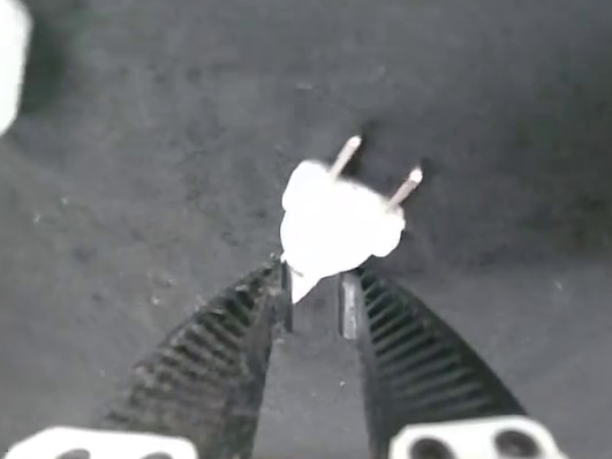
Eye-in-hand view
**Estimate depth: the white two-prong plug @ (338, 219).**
The distance between the camera and the white two-prong plug @ (338, 219) comes out to 4.2 in.

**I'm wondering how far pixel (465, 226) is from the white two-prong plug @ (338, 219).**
From the white two-prong plug @ (338, 219) to pixel (465, 226) it is 1.1 in.

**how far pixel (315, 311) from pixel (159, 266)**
The 3D distance between pixel (315, 311) and pixel (159, 266) comes to 1.6 in.

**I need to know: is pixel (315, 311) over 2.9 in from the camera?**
Yes.

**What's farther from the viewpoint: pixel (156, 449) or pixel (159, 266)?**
When pixel (156, 449) and pixel (159, 266) are compared by camera distance, the farther is pixel (159, 266).

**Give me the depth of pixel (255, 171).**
Measured from the camera, pixel (255, 171) is 4.3 in away.

